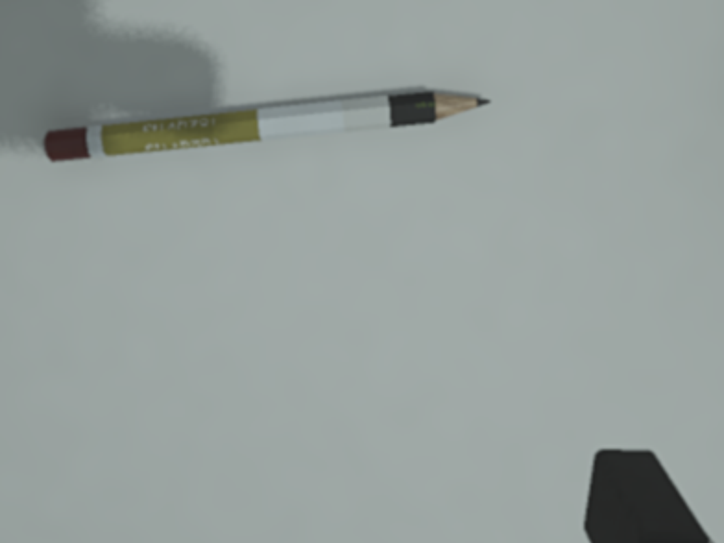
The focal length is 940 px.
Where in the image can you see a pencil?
[253, 124]

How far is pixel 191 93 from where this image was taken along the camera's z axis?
257 mm

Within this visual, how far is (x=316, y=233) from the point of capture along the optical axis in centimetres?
27.4

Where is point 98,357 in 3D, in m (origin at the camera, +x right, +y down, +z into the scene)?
(-0.080, 0.026, 0.284)

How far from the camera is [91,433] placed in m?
0.292

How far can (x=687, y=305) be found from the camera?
0.289 meters

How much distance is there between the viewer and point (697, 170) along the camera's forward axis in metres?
0.274

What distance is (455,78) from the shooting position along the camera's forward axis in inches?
10.26

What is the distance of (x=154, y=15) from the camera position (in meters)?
0.249

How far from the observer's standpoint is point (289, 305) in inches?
11.08
